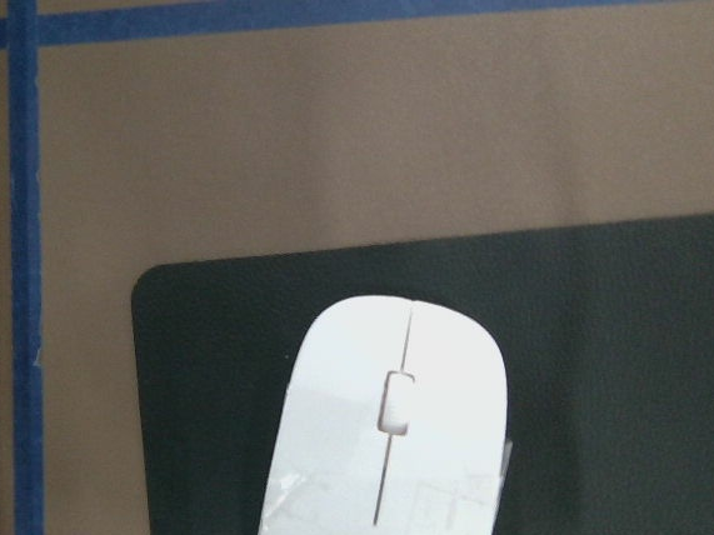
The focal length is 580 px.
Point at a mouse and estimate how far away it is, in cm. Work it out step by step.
Location: (385, 480)
Edges: (277, 439), (502, 480)
Span in the image = √((502 − 277)² + (480 − 439)²) = 229 px
Physical span ≈ 5.7 cm
Distance = focal length × physical span ÷ span in the image = 580 × 5.7 ÷ 229 = 14.4 cm
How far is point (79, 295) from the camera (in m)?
0.179
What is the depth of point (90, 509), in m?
0.179
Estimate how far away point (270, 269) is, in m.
0.173
